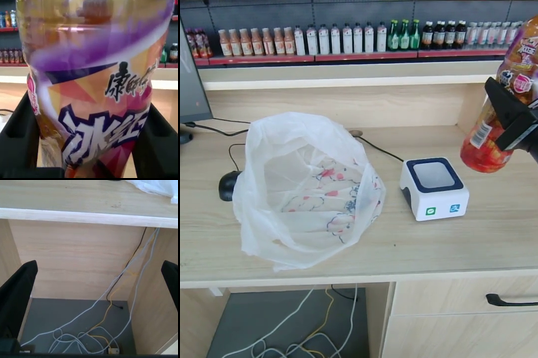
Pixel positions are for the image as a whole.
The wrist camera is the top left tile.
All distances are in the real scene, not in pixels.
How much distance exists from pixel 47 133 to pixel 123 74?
0.146 ft

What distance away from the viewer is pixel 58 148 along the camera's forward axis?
0.08m

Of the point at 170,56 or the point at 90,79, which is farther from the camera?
the point at 170,56

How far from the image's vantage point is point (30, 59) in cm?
6.7

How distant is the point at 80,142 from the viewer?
0.254 feet

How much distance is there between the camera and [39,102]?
75 millimetres

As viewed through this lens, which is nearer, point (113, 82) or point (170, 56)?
point (113, 82)

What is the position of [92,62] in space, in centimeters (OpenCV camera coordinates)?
(0.1, -0.9, 6.1)

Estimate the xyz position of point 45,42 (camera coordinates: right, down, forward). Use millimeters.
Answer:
(-15, -16, 60)

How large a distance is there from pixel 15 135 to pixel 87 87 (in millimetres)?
44

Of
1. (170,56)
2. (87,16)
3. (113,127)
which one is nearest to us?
(87,16)

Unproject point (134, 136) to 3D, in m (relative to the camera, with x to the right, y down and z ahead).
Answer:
(0.021, 0.022, 0.085)

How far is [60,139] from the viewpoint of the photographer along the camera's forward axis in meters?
0.08

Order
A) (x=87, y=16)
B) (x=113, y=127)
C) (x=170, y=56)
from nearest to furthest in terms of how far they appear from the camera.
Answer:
(x=87, y=16) < (x=113, y=127) < (x=170, y=56)

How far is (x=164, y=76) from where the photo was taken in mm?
434

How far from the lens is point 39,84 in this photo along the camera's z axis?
7.0cm

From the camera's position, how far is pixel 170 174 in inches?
2.62

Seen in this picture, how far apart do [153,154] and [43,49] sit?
0.06 m

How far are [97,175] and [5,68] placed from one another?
1.837 ft

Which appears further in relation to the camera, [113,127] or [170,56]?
[170,56]

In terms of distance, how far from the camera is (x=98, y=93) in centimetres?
6.7
